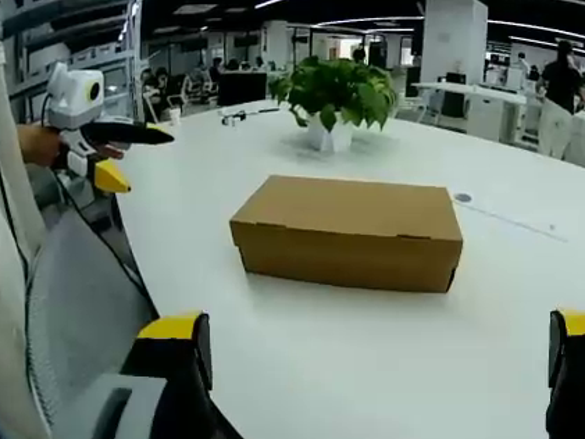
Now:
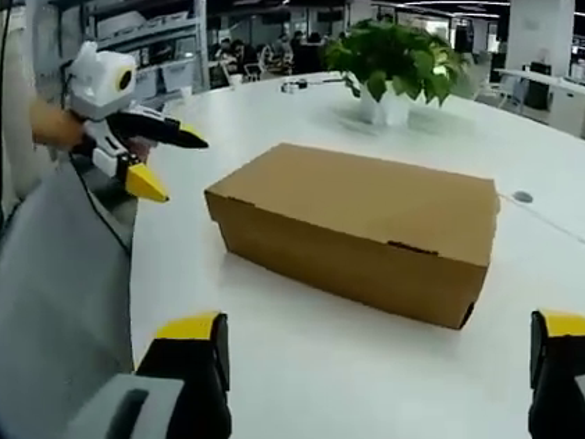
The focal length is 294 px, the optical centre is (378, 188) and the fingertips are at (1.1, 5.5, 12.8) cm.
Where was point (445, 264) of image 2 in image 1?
[436, 244]
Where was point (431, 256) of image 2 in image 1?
[426, 240]
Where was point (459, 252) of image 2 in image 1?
[442, 234]
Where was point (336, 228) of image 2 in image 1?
[353, 232]
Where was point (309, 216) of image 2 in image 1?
[328, 227]
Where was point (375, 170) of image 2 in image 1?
[362, 190]
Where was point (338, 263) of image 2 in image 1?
[354, 259]
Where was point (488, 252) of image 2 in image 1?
[460, 233]
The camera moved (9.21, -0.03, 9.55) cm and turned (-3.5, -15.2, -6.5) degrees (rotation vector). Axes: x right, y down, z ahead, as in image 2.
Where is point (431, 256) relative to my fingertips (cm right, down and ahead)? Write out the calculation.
Same point in image 1: (426, 240)
Lens distortion: small
With the camera's turn undone = (426, 240) rotated by (3.5, 15.2, 6.5) degrees = (505, 235)
Shift in x = 505 - 431 = 74 px
Pixels from centre = 505 - 378 = 127 px
Depth = (focal length · move right - pixels from centre · move ahead) / shift = (294 · 9.21 - 127 · 9.55) / 74 = (2707.74 - 1212.85) / 74 = 1494.89 / 74 = 20.2 cm
Right of the camera ≈ 3.8 cm
Down from the camera ≈ 4.9 cm
From the fingertips = (right, down, depth) - fingertips = (3.8, 4.9, 20.2) - (1.1, 5.5, 12.8) = (2.7, -0.6, 7.4) cm
Between the fingers? no
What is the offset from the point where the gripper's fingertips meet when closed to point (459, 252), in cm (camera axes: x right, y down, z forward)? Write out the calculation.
Same point in image 1: (442, 234)
Lens distortion: small
With the camera's turn undone = (442, 234) rotated by (3.5, 15.2, 6.5) degrees = (524, 232)
Shift in x = 524 - 459 = 65 px
Pixels from centre = 524 - 378 = 146 px
Depth = (focal length · move right - pixels from centre · move ahead) / shift = (294 · 9.21 - 146 · 9.55) / 65 = (2707.74 - 1394.3) / 65 = 1313.44 / 65 = 20.2 cm
Right of the camera ≈ 5.9 cm
Down from the camera ≈ 4.6 cm
From the fingertips = (right, down, depth) - fingertips = (5.9, 4.6, 20.2) - (1.1, 5.5, 12.8) = (4.8, -0.9, 7.4) cm
Between the fingers? no
